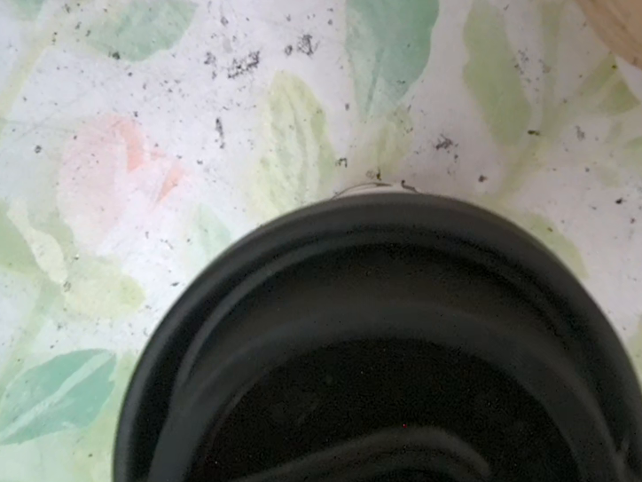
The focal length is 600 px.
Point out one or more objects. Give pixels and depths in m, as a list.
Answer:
- black lid [382,326]: 0.082 m

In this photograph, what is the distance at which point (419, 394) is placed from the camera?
0.085m

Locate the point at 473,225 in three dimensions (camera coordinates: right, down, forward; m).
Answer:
(0.024, -0.002, 0.090)

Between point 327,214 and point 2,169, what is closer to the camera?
point 327,214

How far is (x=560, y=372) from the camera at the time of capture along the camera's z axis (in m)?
0.081

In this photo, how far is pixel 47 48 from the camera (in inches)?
7.96

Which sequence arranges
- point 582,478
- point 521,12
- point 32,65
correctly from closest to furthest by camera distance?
point 582,478 < point 521,12 < point 32,65

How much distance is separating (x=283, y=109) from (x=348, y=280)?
0.122 metres

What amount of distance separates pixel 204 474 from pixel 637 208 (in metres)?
0.166

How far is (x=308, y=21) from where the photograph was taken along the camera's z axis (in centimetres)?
19.1

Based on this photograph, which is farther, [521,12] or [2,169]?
[2,169]

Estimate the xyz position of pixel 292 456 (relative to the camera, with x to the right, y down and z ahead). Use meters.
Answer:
(-0.003, 0.028, 0.089)

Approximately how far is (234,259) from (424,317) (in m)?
0.031

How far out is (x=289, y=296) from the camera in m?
0.088

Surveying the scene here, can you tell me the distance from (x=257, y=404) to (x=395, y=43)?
0.441 ft

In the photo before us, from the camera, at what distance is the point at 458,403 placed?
0.279ft

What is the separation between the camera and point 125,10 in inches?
7.73

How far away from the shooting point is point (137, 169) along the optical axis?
0.685ft
